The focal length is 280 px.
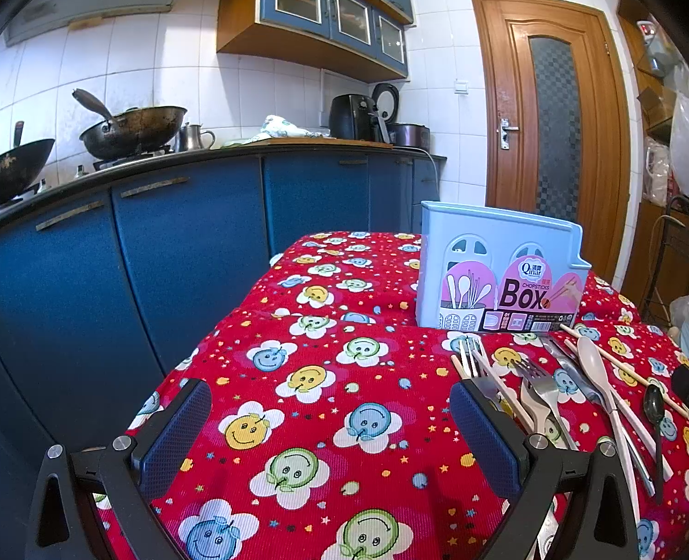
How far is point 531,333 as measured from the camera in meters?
0.231

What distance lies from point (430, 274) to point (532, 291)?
0.333 feet

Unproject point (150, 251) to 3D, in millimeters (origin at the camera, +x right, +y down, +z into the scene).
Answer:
(-402, -65, 492)

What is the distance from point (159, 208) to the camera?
1.593 feet

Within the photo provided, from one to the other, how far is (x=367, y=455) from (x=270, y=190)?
0.688 metres

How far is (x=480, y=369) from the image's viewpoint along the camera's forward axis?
186 mm

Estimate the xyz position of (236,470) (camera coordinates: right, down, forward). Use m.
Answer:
(-0.058, 0.102, 0.120)

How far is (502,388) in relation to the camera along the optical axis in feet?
0.521

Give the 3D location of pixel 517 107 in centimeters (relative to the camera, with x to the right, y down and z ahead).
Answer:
(92.9, -94.0, 110.7)

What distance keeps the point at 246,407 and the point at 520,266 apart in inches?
9.65

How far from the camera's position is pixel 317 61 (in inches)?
45.14

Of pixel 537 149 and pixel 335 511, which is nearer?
pixel 335 511

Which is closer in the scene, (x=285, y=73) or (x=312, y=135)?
(x=312, y=135)

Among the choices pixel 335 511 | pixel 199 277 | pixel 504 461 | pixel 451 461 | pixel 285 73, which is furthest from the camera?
pixel 285 73

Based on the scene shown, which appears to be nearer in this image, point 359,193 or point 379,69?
point 359,193

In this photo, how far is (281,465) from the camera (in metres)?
0.126

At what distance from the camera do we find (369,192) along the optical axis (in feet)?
3.416

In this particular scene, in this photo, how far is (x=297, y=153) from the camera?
734 mm

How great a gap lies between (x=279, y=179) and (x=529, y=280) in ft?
2.155

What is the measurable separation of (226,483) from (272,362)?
0.108m

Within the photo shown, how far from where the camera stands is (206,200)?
1.869 ft

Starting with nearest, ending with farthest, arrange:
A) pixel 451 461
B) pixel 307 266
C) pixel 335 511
pixel 335 511 → pixel 451 461 → pixel 307 266

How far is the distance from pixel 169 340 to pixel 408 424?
0.614 meters
